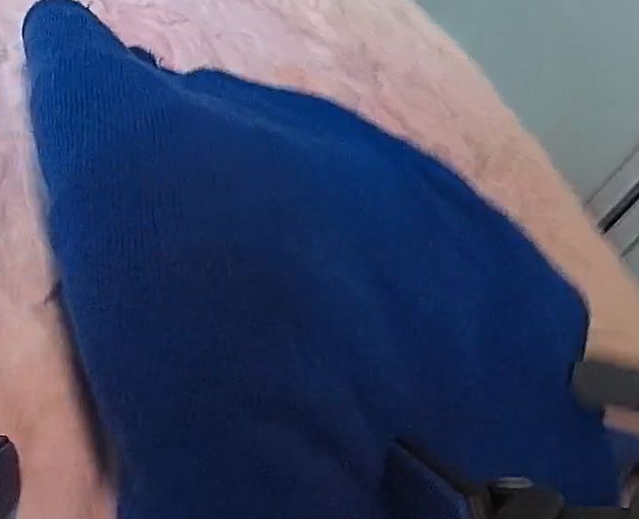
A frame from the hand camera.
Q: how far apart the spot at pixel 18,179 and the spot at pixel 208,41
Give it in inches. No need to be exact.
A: Just about 7 inches.
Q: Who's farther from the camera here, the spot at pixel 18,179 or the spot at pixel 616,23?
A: It would be the spot at pixel 616,23.
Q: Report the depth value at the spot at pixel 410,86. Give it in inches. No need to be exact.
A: Close to 20 inches.
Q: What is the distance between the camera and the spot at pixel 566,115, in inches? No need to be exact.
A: Maybe 39 inches.
